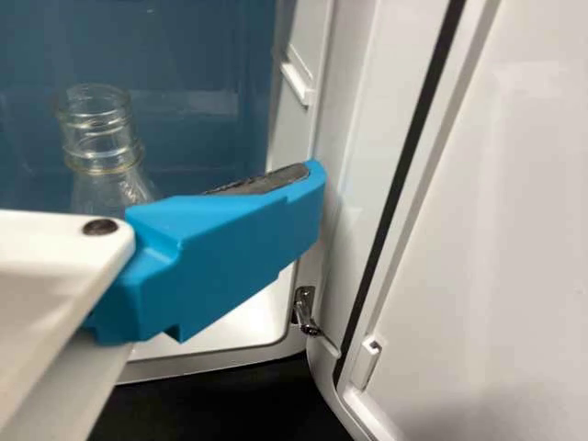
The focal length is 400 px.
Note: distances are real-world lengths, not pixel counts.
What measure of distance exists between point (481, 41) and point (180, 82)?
0.287 m

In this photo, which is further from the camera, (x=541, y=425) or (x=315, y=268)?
(x=315, y=268)

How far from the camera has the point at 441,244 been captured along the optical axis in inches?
5.83

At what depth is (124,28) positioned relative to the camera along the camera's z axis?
0.313m

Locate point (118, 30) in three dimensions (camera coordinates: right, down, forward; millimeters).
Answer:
(-133, -148, 313)

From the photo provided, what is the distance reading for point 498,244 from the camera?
5.12 inches

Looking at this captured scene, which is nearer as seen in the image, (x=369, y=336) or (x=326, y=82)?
(x=326, y=82)

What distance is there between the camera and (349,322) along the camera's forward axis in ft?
0.666

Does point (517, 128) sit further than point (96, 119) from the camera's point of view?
No

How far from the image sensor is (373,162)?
156 millimetres

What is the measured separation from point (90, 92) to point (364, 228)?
5.78 inches

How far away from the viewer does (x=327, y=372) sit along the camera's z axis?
0.781ft

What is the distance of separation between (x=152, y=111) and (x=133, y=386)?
229 millimetres

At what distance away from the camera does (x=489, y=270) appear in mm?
136

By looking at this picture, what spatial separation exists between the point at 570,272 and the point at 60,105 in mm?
211

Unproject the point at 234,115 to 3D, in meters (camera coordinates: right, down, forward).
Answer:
(-0.052, -0.100, 0.377)

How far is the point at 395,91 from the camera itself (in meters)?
0.137

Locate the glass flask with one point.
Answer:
(96, 156)
